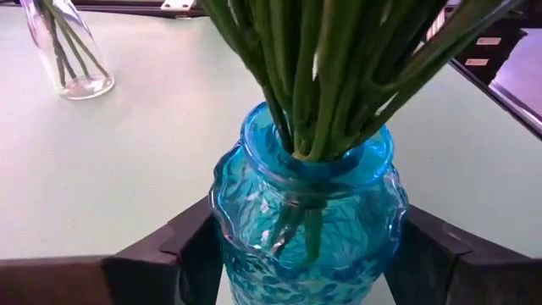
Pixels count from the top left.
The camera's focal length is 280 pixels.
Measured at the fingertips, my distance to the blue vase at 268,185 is 44 mm.
